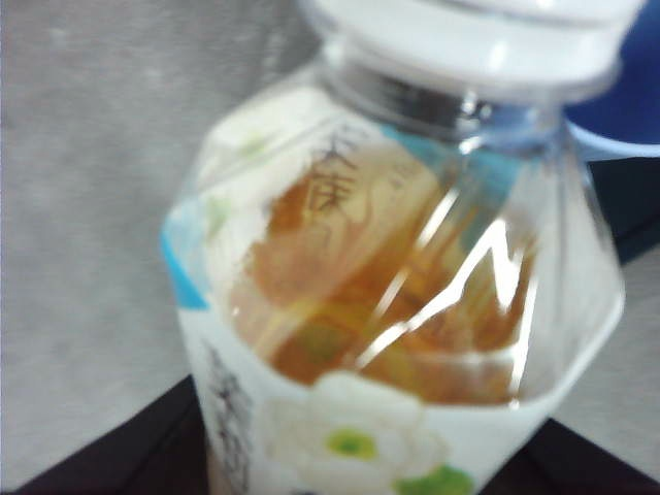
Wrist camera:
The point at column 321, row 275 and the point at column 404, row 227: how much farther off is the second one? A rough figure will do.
roughly 1 inch
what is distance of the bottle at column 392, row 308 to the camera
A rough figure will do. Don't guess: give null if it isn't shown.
roughly 6 inches
